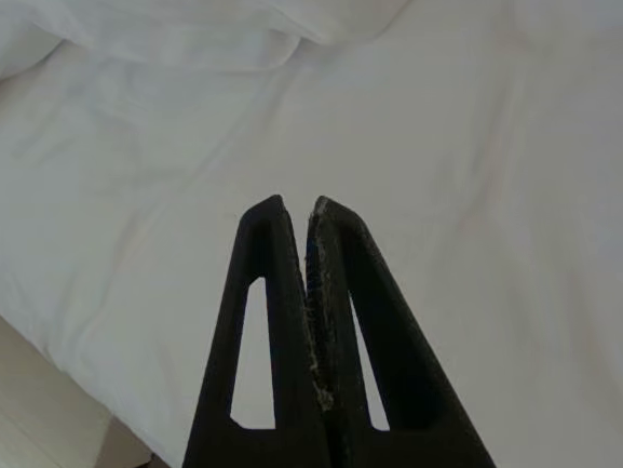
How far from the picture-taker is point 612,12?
0.875 feet

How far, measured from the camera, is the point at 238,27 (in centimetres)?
29.3

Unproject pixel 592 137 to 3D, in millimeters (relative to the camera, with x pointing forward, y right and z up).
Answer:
(265, 101, 35)

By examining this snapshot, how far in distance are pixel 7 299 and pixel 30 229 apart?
0.059m

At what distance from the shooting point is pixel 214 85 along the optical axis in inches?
13.40

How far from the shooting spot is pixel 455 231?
284 mm

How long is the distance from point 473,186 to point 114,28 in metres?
0.170

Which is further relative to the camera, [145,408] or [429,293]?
[145,408]

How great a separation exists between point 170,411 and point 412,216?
0.164 m

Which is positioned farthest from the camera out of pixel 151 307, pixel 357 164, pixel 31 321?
pixel 31 321

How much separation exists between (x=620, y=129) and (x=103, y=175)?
0.249m

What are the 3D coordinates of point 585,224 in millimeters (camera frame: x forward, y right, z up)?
(263, 99, 3)

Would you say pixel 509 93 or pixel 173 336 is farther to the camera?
pixel 173 336

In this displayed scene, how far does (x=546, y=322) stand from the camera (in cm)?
26.5

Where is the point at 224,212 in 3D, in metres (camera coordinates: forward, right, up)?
(0.336, -0.043, 0.010)

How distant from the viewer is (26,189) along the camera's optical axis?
1.317 feet

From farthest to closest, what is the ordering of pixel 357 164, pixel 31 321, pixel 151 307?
pixel 31 321
pixel 151 307
pixel 357 164

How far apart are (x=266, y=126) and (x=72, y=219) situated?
0.133 m

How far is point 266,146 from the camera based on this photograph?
0.326m

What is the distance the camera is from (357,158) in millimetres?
304

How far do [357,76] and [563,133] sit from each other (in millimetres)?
88

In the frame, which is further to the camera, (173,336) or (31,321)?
(31,321)

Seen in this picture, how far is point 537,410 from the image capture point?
0.865ft
